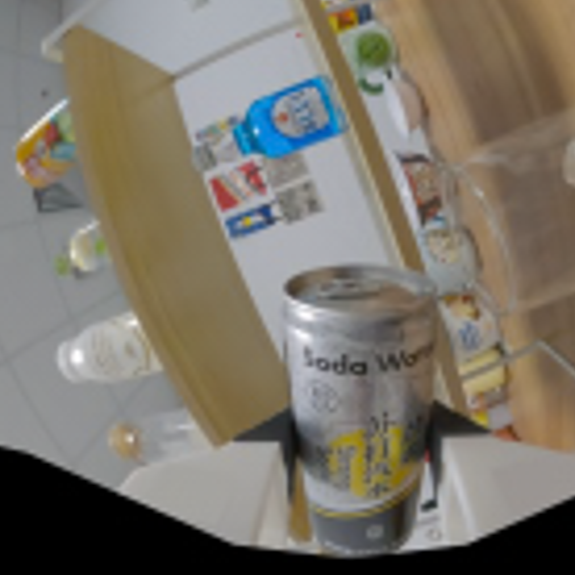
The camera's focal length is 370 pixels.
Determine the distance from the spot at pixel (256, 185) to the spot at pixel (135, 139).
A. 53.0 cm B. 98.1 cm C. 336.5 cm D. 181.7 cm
D

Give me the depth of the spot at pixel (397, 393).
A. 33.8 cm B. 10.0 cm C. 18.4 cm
B

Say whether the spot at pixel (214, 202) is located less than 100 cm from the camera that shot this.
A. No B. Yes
A

